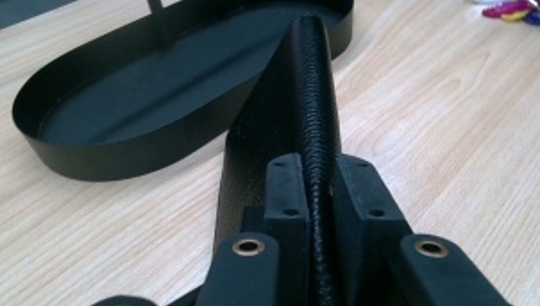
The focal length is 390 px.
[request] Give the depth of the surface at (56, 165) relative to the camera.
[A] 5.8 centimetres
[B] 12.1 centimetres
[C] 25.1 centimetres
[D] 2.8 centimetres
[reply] C
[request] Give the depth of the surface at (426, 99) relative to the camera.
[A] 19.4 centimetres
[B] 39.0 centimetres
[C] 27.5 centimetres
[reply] C
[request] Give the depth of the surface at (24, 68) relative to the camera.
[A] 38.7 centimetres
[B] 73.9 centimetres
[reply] A
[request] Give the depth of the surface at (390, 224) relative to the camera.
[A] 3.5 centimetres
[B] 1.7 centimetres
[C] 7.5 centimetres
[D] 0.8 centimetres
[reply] C
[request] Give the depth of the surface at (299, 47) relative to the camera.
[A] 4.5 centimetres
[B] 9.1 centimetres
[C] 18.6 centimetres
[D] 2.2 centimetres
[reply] C
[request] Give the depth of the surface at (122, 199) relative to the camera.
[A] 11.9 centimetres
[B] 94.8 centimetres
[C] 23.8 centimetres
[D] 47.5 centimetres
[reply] C
